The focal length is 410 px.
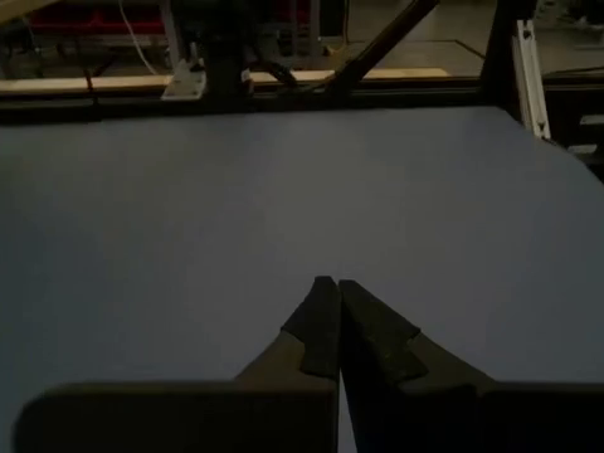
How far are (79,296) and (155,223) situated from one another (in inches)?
3.41

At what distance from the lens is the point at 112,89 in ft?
1.83

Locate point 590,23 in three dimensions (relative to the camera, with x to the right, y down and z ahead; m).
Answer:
(3.327, -2.340, 4.617)

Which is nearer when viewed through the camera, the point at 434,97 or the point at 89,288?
the point at 89,288

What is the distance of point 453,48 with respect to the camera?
364.6 centimetres

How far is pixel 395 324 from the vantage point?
7.9cm

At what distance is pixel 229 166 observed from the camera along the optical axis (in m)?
0.42

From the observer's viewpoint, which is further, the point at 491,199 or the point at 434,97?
the point at 434,97

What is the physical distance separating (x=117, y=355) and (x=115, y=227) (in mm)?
132

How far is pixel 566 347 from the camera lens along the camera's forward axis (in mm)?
233

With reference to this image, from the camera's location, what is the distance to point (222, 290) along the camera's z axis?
27.5 cm

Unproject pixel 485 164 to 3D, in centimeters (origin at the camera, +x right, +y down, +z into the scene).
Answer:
(18.9, -6.4, 41.7)

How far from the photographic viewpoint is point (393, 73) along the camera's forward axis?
0.64 meters

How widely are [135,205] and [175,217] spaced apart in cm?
4.4

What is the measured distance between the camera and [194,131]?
489 mm

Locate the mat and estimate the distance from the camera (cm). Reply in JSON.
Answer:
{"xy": [217, 215], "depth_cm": 34.5}
